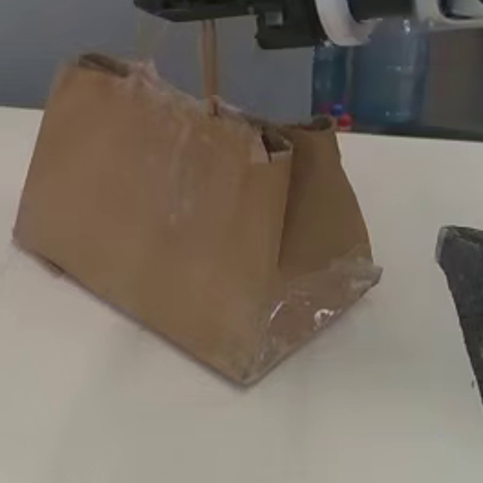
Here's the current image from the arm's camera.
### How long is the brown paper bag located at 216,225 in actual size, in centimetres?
21.4

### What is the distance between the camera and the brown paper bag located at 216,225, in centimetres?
35.3

